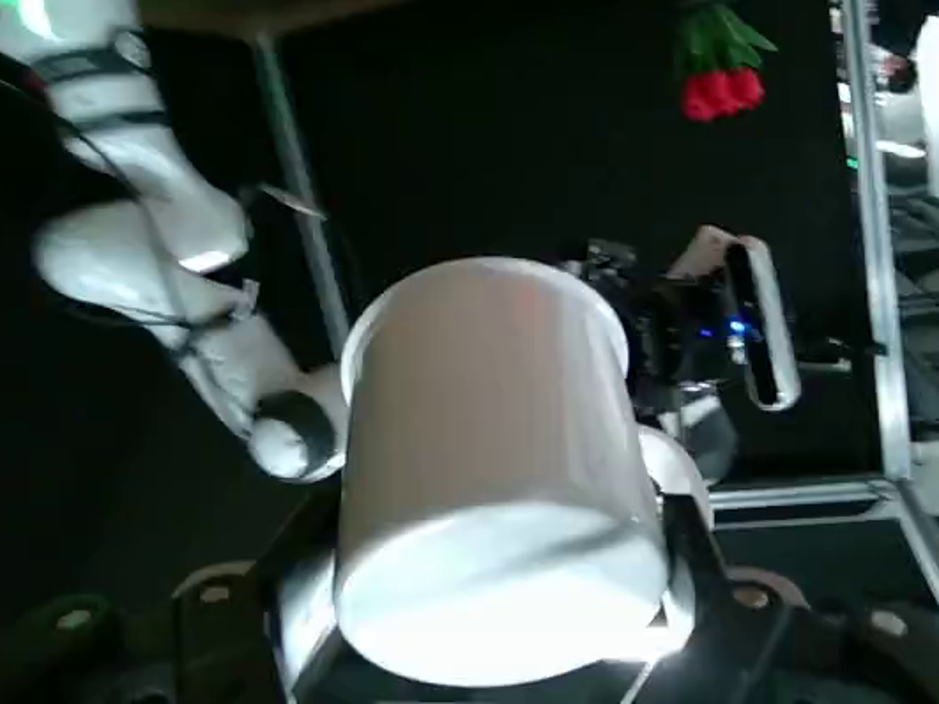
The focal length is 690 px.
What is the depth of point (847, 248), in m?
1.315
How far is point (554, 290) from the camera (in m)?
0.158
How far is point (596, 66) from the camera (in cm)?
133.7
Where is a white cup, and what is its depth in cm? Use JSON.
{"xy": [501, 543], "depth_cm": 11.6}
